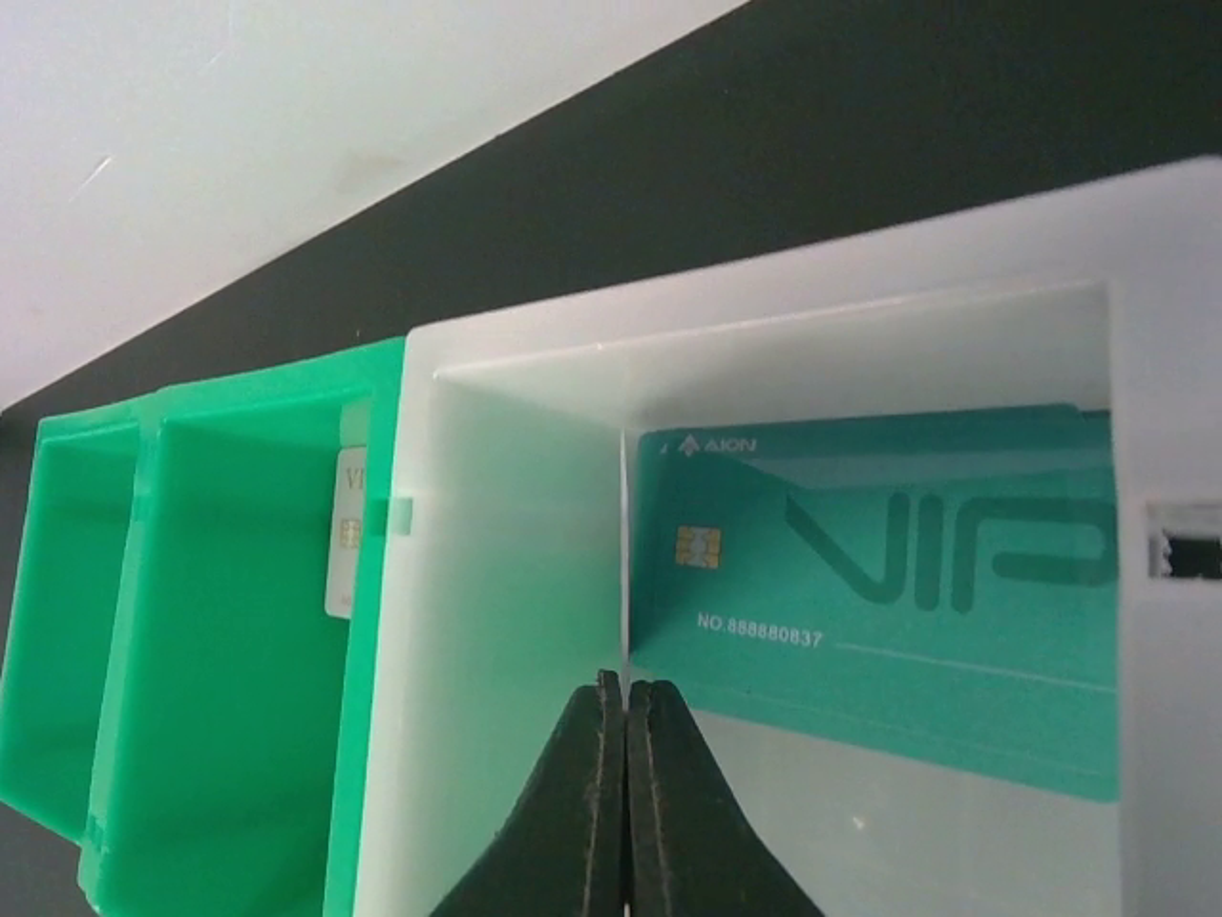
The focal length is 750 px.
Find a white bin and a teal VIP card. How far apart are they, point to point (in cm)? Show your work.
White bin: at (1079, 295), depth ≈ 7.6 cm
Teal VIP card: at (888, 583), depth ≈ 13.5 cm
Gap in the image plane ≈ 3.9 cm
Depth gap = 13.5 − 7.6 = 5.9 cm
Total distance = √(gap in the image plane² + depth gap²) = √(3.9² + 5.9²) = 7.1 cm
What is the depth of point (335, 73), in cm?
23.5
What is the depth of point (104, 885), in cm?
19.5
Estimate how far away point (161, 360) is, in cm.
43.2
